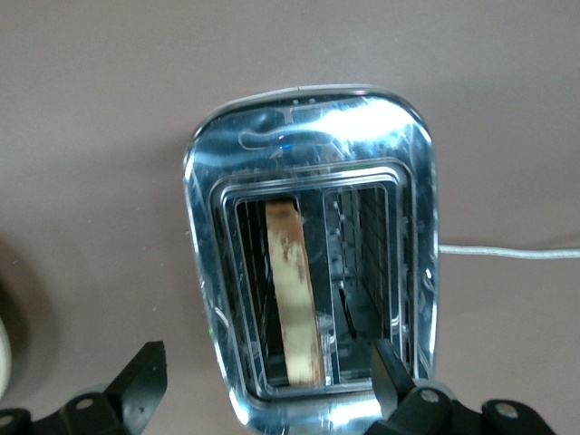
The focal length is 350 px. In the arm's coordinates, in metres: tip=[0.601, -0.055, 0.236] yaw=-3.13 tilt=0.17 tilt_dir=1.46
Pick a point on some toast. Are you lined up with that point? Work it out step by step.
Toast: pixel (294, 289)
Going straight down, the gripper lands at: (275, 290)
Gap right in the picture ≈ 0.012 m
Gap up in the picture ≈ 0.000 m
Picture right, in the arm's axes = (cos(yaw), sin(yaw)) = (cos(-3.13), sin(-3.13)) = (-1.000, -0.012)
Picture up, in the arm's axes = (-sin(yaw), cos(yaw)) = (0.012, -1.000)
Move = gap right × picture right + gap up × picture up = 0.012 × (-1.000, -0.012) + 0.000 × (0.012, -1.000) = (-0.012, 0.000) m
Goal = tip + move = (0.601, -0.055) + (-0.012, 0.000) = (0.589, -0.055) m
Distance to move = √((-0.012)² + 0.000²) = 0.012 m
Lined up (within 0.02 m)? 0.012 < 0.02, so yes
